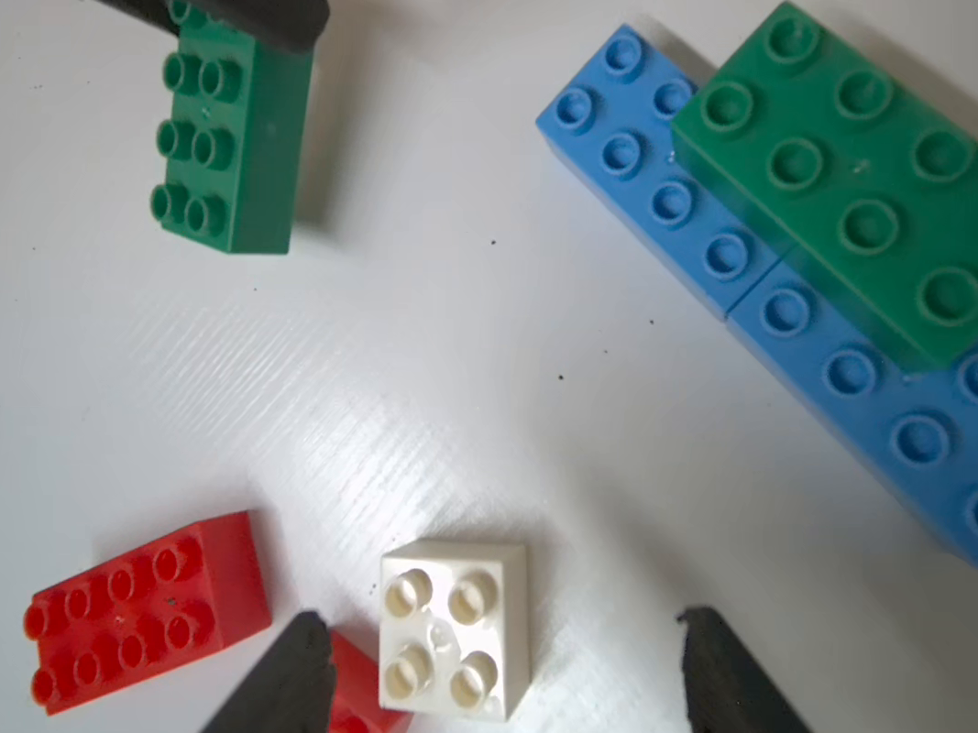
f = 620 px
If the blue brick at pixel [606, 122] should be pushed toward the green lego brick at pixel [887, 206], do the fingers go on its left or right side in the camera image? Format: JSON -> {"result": "left"}
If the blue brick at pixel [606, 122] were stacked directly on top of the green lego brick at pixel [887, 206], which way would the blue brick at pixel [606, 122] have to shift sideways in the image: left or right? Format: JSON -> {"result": "right"}
